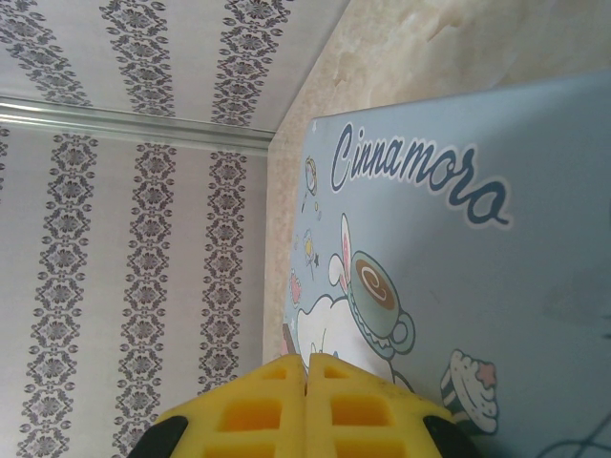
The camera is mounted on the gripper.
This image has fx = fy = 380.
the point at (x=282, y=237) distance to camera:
54.8 cm
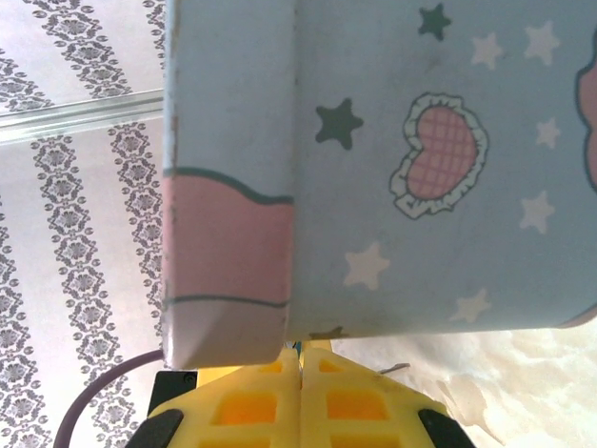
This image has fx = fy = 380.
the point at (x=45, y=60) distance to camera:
55.2 cm
